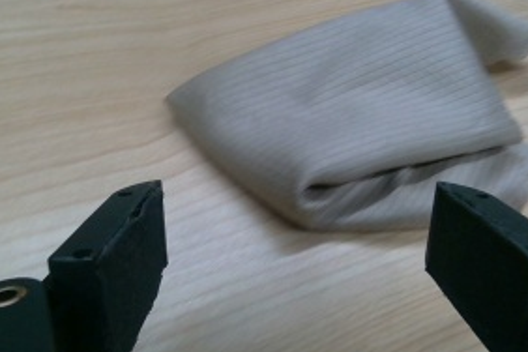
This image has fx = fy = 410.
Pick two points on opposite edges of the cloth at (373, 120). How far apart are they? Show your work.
True size ≈ 8.3 cm
Edge pixels: (353, 14), (394, 229)
Size in pixels = sqrt((394 - 353)^2 + (229 - 14)^2) = 219 px
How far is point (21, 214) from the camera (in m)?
0.138
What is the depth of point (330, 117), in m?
0.143
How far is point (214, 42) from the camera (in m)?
0.193
